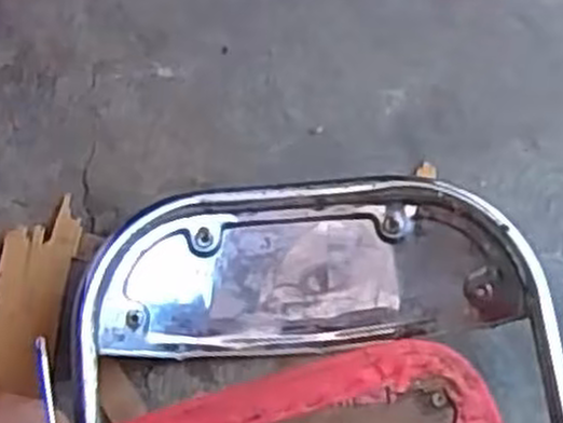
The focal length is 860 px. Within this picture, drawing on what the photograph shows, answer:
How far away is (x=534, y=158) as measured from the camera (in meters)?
0.88

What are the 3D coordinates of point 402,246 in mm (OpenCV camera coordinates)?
(112, 33, 805)

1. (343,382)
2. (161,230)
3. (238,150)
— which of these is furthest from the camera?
(238,150)

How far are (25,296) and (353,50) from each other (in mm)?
419

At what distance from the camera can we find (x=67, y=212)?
82.0cm

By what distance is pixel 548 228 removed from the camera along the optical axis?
2.836 feet

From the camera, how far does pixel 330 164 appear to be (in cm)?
87.1

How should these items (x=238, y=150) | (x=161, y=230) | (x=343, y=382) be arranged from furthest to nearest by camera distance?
(x=238, y=150) → (x=161, y=230) → (x=343, y=382)

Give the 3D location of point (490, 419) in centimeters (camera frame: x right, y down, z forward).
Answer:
(16.4, 16.4, 68.2)

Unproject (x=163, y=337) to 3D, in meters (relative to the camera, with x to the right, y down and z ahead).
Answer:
(-0.107, 0.113, 0.762)

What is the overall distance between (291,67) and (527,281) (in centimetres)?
32.2

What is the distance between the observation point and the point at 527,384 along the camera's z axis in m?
0.80

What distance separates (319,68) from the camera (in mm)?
900

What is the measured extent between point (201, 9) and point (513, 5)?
0.33 m

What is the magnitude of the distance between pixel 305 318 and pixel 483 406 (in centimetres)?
19.0

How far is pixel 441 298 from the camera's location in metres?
0.80

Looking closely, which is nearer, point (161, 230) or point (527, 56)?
point (161, 230)

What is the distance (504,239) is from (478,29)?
263 millimetres

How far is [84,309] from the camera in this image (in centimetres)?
71.2

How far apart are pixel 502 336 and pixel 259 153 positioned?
0.29 m

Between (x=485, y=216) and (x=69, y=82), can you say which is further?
(x=69, y=82)

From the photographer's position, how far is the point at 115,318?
72.9 cm

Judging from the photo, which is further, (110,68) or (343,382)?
(110,68)
